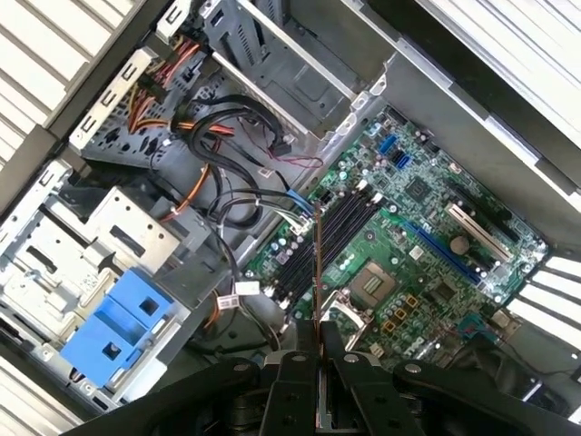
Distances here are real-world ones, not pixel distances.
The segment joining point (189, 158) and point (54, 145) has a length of 170mm.
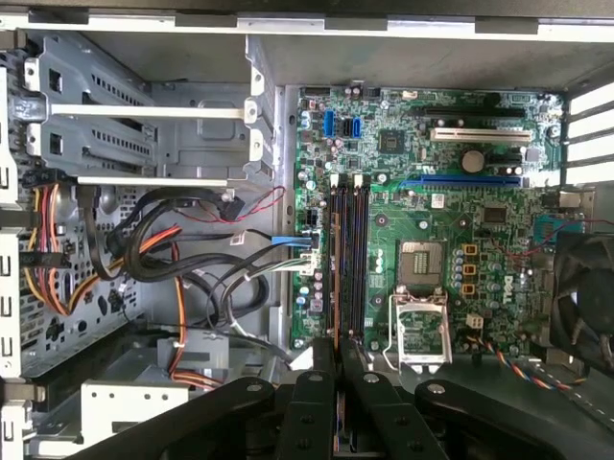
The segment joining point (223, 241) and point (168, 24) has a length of 203mm.
